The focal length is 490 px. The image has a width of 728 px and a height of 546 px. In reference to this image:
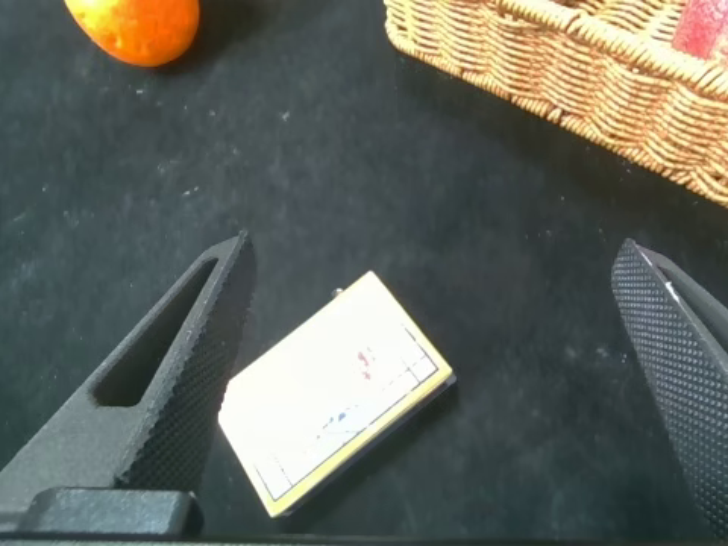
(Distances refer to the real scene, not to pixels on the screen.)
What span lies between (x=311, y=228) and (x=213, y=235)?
0.06 m

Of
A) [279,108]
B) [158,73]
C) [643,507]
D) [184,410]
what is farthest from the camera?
[158,73]

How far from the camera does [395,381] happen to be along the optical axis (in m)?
0.21

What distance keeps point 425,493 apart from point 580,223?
0.469 feet

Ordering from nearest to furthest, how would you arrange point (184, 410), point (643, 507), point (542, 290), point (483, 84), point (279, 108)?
point (184, 410)
point (643, 507)
point (542, 290)
point (483, 84)
point (279, 108)

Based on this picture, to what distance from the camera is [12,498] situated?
67mm

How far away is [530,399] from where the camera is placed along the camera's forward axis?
0.682ft

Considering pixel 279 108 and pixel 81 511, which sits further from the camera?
pixel 279 108

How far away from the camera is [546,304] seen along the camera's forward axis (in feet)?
0.73

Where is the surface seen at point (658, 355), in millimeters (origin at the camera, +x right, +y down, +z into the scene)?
(65, 18, 104)

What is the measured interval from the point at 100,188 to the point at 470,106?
0.24 metres

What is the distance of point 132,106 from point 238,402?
23.0 cm

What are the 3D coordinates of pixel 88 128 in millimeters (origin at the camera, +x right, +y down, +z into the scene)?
(-187, -99, 348)

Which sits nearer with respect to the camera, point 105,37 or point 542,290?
point 542,290

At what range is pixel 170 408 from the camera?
0.08m

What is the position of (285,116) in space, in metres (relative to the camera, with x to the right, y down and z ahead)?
(-0.047, -0.096, 0.306)

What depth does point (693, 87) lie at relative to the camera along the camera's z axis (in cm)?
17.3

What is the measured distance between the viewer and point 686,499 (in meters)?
0.18

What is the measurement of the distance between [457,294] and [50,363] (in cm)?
22.9

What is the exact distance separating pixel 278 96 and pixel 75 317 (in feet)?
0.58

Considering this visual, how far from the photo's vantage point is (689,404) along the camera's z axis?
9.2cm

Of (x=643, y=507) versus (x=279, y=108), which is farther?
(x=279, y=108)

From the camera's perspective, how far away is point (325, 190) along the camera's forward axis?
277 mm
